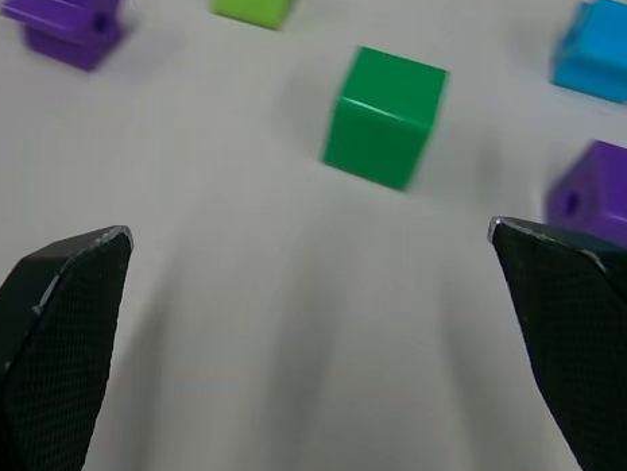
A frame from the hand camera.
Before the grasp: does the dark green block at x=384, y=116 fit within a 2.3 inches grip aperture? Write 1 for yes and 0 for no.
1

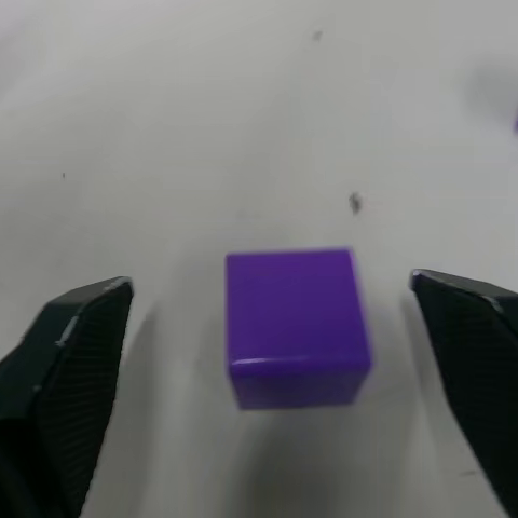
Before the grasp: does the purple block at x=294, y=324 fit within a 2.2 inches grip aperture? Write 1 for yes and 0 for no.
1

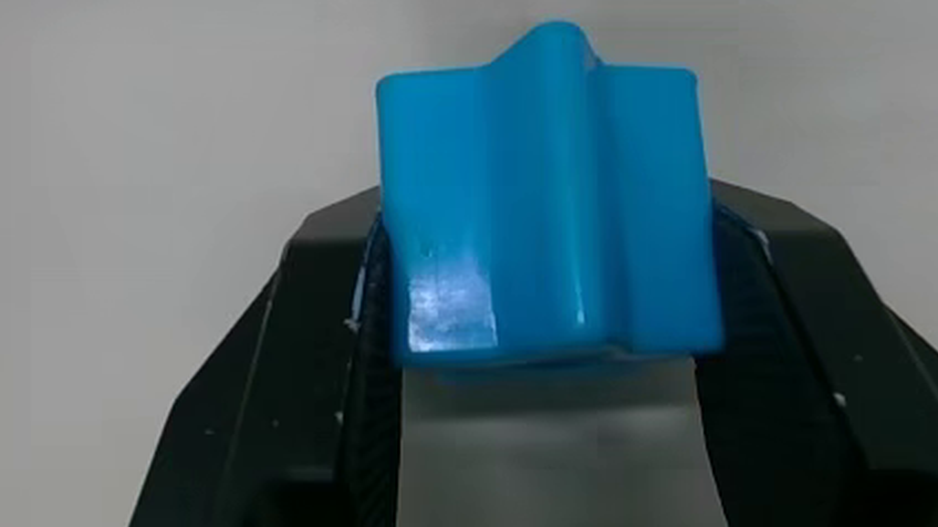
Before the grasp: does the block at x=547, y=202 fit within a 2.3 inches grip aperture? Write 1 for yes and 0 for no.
1

